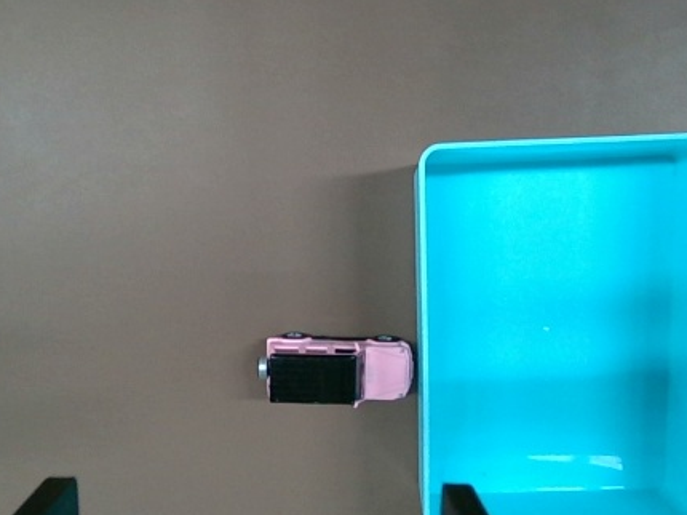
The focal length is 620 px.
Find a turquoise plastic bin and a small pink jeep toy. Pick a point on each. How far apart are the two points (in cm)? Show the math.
Turquoise plastic bin: at (595, 266), depth ≈ 53.2 cm
Small pink jeep toy: at (304, 368), depth ≈ 50.5 cm
Difference across the image ≈ 26.5 cm
Depth difference = 53.2 - 50.5 = 2.7 cm
Distance = sqrt(difference across the image^2 + depth difference^2) = sqrt(26.5^2 + 2.7^2) = 26.6 cm
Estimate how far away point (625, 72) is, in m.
0.51
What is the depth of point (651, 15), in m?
0.50
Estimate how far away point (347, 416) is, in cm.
56.0
